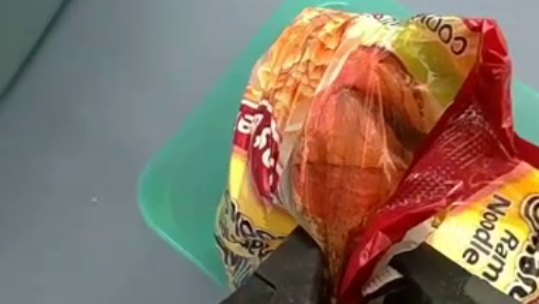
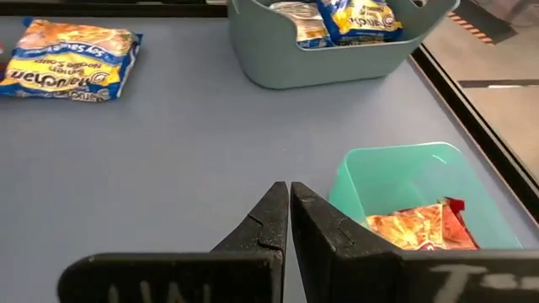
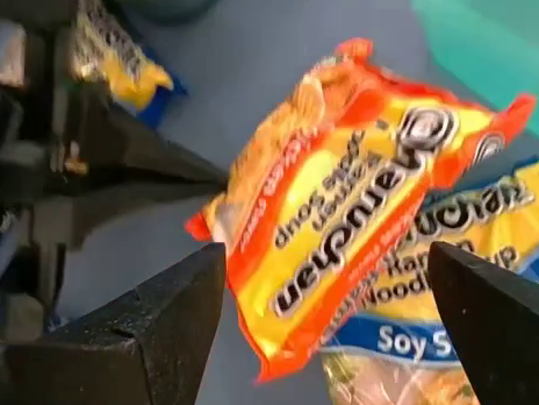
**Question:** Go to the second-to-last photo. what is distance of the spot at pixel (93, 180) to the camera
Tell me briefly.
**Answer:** Roughly 25.8 centimetres.

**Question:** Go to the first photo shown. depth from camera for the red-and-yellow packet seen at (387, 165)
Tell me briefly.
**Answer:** Somewhere near 8.4 centimetres.

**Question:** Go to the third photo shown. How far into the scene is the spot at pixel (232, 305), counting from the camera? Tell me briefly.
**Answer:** About 21.4 centimetres from the camera.

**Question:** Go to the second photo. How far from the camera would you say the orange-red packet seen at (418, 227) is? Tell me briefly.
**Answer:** That's 23.7 centimetres.

